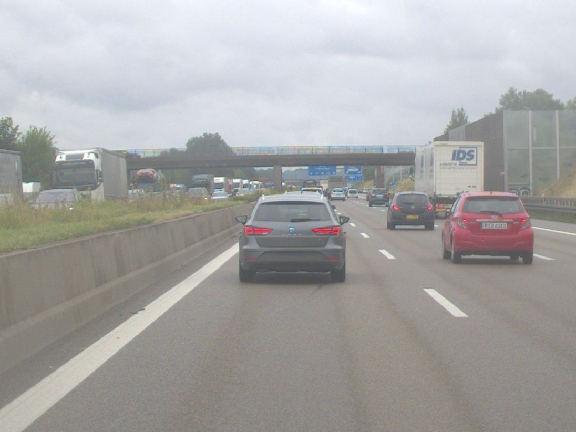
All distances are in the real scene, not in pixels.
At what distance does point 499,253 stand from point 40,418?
24.6 meters

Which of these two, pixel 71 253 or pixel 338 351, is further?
pixel 71 253

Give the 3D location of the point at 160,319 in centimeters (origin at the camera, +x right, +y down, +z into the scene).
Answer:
(-144, 116, 2037)

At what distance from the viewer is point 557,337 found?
18.5 metres

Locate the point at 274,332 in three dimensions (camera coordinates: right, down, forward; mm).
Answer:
(-140, 1221, 18910)

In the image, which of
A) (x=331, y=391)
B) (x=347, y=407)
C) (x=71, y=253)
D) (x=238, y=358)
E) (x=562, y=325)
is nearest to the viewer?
(x=347, y=407)

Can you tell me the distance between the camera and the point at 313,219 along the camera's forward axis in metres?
27.2

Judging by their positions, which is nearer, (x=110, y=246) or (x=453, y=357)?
(x=453, y=357)

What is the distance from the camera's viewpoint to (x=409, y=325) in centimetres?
1995

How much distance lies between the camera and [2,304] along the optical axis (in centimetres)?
1462

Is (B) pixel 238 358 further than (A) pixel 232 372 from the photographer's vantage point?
Yes

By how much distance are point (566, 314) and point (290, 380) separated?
848 cm

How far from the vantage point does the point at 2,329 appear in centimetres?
1444

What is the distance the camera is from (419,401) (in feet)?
43.3

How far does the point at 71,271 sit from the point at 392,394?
20.1ft

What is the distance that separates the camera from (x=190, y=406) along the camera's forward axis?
12.6 m

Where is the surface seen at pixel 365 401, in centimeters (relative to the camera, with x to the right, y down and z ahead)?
(56, 133, 1297)

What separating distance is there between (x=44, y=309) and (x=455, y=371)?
396 centimetres

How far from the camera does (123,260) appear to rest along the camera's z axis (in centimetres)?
2316

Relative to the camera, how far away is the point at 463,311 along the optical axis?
22197 millimetres

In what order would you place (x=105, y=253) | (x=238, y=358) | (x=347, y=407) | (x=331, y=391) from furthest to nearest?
(x=105, y=253) > (x=238, y=358) > (x=331, y=391) > (x=347, y=407)

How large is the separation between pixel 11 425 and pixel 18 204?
48.5ft

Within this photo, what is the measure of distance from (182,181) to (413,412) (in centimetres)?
4640
